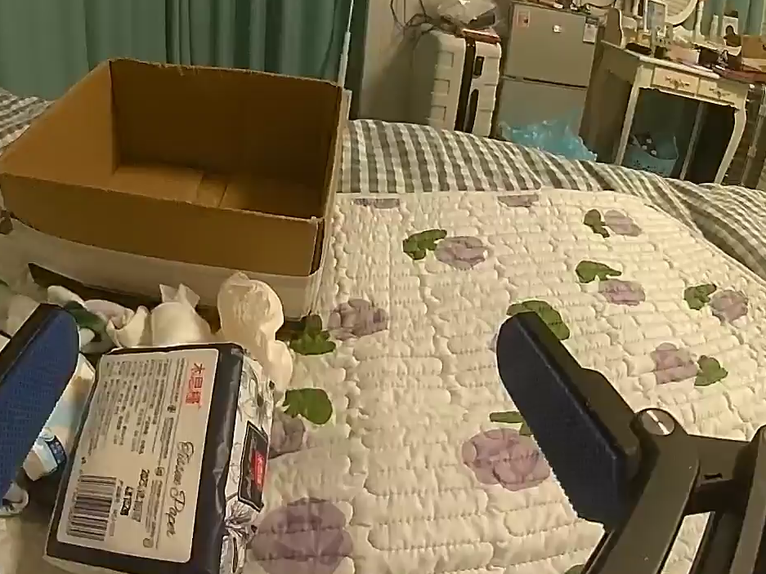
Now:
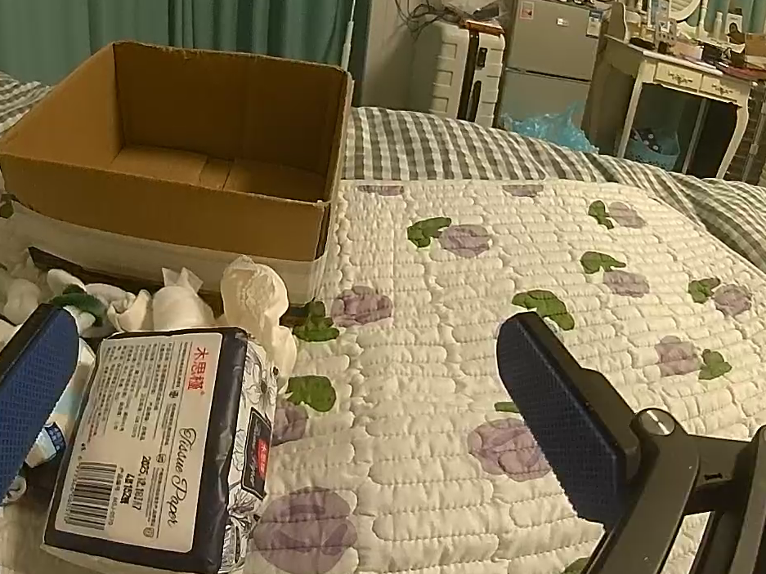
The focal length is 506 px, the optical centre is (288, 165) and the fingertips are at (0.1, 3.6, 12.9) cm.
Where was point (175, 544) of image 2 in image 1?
[173, 554]
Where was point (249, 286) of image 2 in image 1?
[245, 301]
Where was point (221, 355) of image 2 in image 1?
[217, 370]
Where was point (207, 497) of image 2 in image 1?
[204, 509]
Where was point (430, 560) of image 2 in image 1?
[425, 569]
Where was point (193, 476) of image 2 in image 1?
[190, 488]
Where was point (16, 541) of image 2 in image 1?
[19, 553]
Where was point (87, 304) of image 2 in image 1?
[86, 320]
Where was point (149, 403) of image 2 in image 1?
[147, 417]
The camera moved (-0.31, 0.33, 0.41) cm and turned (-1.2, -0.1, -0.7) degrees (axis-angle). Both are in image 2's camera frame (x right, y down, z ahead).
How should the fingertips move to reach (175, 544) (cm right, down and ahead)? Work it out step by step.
In image 1: (173, 554)
Lens distortion: too large to triangulate
Estimated depth: about 13.9 cm
Right of the camera: about -4.0 cm
Down from the camera: about 13.5 cm
Offset = (right, down, depth) - fingertips = (-4.0, 13.5, 13.9) - (0.1, 3.6, 12.9) = (-4.1, 9.9, 1.0) cm
Between the fingers? no
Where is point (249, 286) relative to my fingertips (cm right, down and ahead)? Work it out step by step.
In image 1: (245, 301)
Lens distortion: small
With the camera's turn undone = (245, 301) rotated by (1.2, 0.1, 0.7) degrees = (245, 289)
Shift in x = 245 - 249 = -4 px, too small to triangulate
Estimated depth: about 24.9 cm
Right of the camera: about -2.0 cm
Down from the camera: about 6.1 cm
Offset = (right, down, depth) - fingertips = (-2.0, 6.1, 24.9) - (0.1, 3.6, 12.9) = (-2.1, 2.5, 12.0) cm
Between the fingers? no
